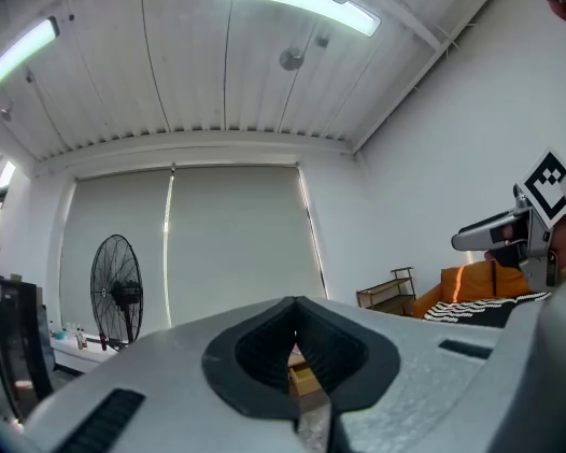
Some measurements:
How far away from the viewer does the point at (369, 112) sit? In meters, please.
1.870 m
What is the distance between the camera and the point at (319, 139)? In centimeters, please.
227.1 cm
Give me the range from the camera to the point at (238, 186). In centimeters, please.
202.1 cm
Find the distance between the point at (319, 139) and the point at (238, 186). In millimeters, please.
1431 mm
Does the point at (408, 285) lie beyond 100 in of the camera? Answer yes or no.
no
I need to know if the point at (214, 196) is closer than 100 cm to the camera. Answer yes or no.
no
